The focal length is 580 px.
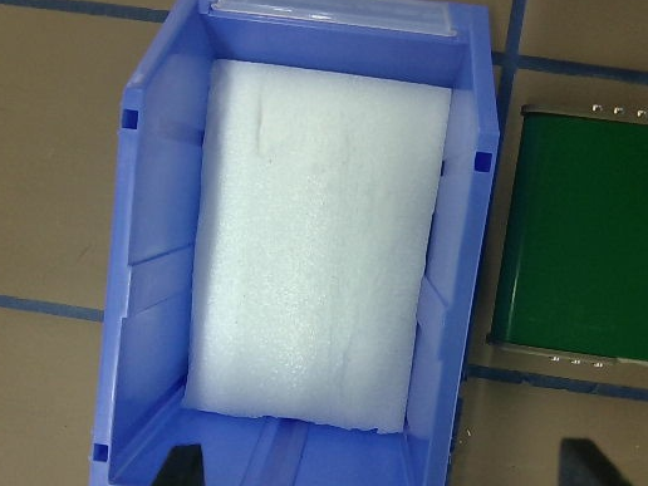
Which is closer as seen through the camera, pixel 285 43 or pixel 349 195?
pixel 285 43

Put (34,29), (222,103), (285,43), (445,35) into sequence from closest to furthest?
(445,35) → (285,43) → (222,103) → (34,29)

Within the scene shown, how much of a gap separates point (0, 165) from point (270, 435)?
0.993ft

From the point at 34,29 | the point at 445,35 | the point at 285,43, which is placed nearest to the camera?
the point at 445,35

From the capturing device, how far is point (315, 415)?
17.31 inches

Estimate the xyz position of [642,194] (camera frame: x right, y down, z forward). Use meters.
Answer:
(0.207, -0.032, 0.373)

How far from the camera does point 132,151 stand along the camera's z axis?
32.9 cm

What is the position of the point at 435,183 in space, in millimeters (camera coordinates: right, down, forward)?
(80, -43, 419)

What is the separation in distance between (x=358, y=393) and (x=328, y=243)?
116 millimetres

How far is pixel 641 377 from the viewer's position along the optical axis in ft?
1.48

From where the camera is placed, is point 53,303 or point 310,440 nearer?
point 310,440

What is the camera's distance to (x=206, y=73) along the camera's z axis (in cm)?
41.5

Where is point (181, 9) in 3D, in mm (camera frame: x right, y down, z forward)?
(-91, -149, 371)

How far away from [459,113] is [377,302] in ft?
0.48

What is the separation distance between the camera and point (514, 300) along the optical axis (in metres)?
0.39

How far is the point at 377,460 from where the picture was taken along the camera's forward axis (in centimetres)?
40.8

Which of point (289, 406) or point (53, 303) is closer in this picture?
point (289, 406)

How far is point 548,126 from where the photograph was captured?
372mm

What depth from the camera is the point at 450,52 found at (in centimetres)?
38.0

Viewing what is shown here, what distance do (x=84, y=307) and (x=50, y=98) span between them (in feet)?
0.55

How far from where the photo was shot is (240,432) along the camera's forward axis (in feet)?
1.39

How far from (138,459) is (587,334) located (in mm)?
304

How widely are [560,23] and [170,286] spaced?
0.34 metres
